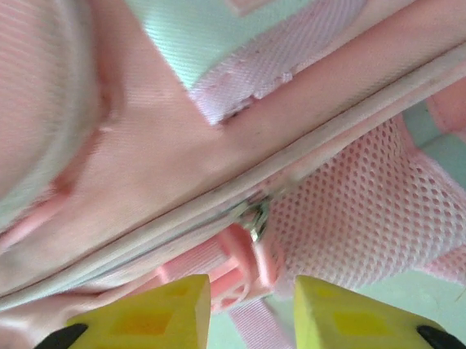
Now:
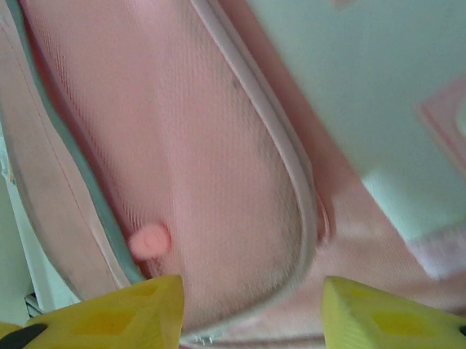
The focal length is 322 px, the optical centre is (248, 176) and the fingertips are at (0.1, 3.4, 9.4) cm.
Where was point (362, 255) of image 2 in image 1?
[154, 125]
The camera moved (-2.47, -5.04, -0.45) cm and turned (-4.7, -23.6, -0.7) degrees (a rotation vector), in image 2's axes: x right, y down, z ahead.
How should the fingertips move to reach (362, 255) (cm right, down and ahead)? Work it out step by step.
Match in image 1: (154, 125)
Lens distortion: small
Without the rotation = (154, 125) rotated by (4.7, 23.6, 0.7) degrees = (290, 99)
Disparity in y = 99 - 255 = -156 px
Pixels from centre = 99 - 176 = -77 px
Depth = (focal length * move down - pixels from centre * move ahead) / disparity = (322 * (-5.04) - (-77) * (-0.45)) / (-156) = (-1622.88 - 34.65) / (-156) = -1657.53 / (-156) = 10.6 cm
Right of the camera = (x - centre x) * depth / focal length = (362 - 248) * 10.6 / 322 = 3.8 cm
Down from the camera = (y - centre y) * depth / focal length = (255 - 176) * 10.6 / 322 = 2.6 cm
From the fingertips = (right, down, depth) - fingertips = (3.8, 2.6, 10.6) - (0.1, 3.4, 9.4) = (3.7, -0.8, 1.2) cm
Between the fingers? maybe
